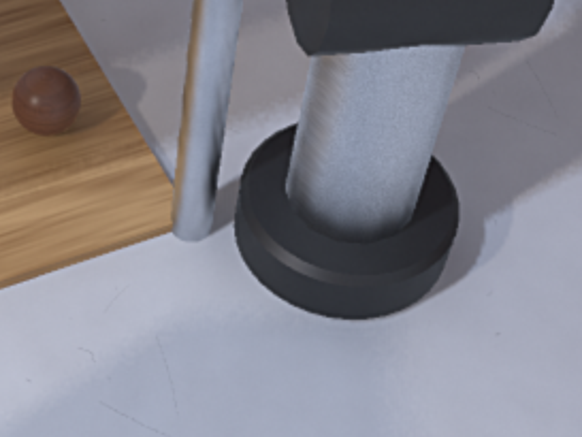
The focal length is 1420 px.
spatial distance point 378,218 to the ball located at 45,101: 0.181 m
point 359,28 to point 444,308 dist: 0.202 m
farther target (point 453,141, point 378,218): point 453,141
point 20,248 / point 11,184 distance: 0.042 m
